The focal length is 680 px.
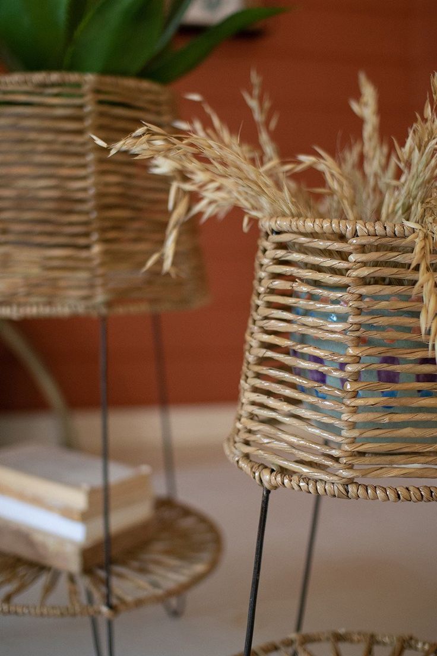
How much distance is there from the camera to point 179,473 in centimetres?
195

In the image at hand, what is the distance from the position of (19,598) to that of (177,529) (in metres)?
0.32

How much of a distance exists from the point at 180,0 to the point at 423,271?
672 mm

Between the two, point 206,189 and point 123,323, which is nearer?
point 206,189

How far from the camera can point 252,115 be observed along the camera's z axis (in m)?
2.22

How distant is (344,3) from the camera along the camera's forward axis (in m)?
2.23

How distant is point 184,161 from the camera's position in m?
0.58

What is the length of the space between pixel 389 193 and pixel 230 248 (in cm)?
166

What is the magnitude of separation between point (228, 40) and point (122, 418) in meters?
1.25

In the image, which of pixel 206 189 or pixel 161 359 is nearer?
pixel 206 189

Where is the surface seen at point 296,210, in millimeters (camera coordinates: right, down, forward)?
(66, -100, 578)

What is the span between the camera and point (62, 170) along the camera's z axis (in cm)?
80

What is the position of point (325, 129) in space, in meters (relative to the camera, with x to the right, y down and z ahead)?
(0.35, -0.65, 2.25)

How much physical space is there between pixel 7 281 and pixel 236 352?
1.52m

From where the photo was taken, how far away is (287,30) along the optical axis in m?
2.20

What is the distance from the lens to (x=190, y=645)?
1.06 metres

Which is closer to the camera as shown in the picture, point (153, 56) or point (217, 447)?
point (153, 56)

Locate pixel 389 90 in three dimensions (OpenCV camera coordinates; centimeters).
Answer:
(58, -80, 230)

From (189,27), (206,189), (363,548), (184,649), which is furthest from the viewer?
(189,27)

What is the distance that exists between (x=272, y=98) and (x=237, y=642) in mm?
1710

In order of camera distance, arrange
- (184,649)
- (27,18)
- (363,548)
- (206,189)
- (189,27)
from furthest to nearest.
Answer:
(189,27)
(363,548)
(184,649)
(27,18)
(206,189)

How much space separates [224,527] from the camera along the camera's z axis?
1543mm

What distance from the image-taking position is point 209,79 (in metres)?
2.16
